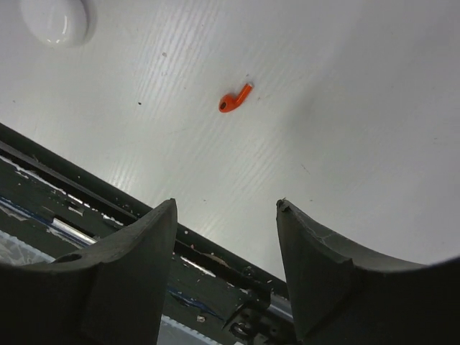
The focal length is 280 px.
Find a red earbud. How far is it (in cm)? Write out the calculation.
Position in the image: (228, 103)
Opposite edges: (218, 108), (251, 90)
Apparent size = √((251 - 218)² + (108 - 90)²) = 38 px
True size ≈ 3.1 cm
Depth = focal length × true size / apparent size = 280 × 3.1 / 38 = 22.8 cm
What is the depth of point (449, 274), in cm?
3.8
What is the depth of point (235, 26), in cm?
20.8
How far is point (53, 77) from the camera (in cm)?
25.2
